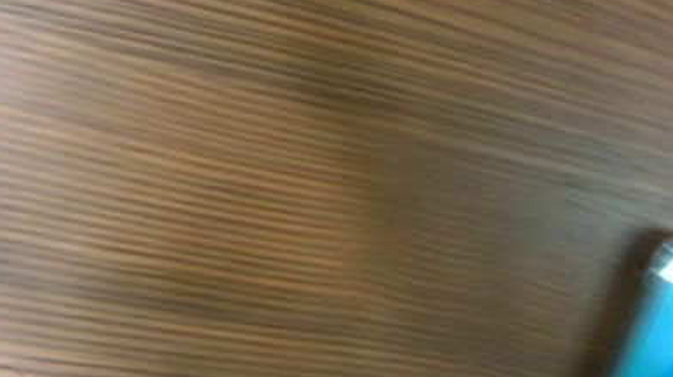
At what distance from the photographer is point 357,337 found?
135mm

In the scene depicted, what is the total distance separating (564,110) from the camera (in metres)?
0.136

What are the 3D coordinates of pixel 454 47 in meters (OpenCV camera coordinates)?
(0.026, -0.031, 0.126)

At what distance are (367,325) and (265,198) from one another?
4.0cm

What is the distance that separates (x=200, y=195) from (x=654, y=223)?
0.117 meters

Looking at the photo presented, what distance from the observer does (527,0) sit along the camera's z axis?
5.05 inches

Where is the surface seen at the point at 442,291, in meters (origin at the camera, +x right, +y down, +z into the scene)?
(0.026, 0.025, 0.138)

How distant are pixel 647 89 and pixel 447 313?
75mm

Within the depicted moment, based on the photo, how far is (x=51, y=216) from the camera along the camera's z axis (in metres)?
0.115

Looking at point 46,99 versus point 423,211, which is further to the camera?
point 423,211

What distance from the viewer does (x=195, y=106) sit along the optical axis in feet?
0.383

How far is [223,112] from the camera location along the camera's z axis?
0.118m

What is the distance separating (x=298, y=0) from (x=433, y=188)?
5.1 centimetres

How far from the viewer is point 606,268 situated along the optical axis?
14.7 cm

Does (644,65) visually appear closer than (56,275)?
No

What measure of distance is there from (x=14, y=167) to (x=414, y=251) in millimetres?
87

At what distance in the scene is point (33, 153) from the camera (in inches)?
4.41

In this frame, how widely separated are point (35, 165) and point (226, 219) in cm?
3.9

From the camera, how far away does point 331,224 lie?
12.8cm

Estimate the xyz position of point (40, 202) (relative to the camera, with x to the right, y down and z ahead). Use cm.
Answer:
(-5.9, 0.3, 11.4)

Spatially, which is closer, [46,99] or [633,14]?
[46,99]
